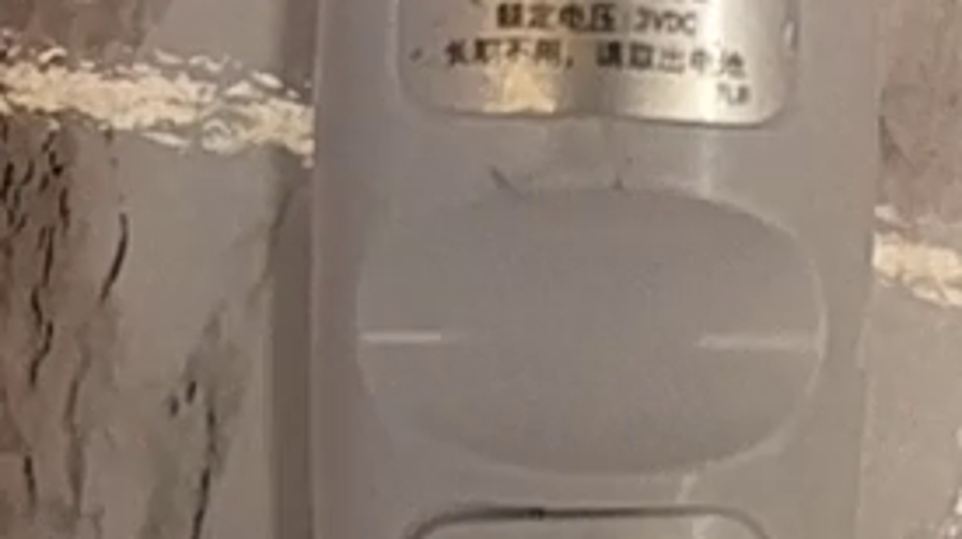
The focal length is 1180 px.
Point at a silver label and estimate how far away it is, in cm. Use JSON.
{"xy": [599, 29], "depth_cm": 7.7}
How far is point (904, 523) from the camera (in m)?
0.108
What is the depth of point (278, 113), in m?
0.099
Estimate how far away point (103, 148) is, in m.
0.098
